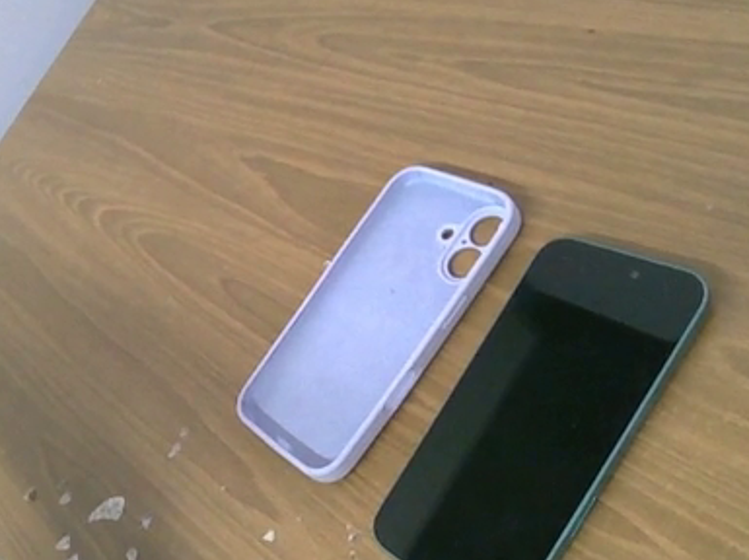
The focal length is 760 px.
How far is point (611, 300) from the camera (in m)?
0.285
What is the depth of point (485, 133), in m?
0.366
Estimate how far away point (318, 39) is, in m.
0.475
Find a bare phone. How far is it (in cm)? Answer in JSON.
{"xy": [541, 422], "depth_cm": 28.3}
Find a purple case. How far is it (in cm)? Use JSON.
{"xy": [382, 319], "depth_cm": 35.1}
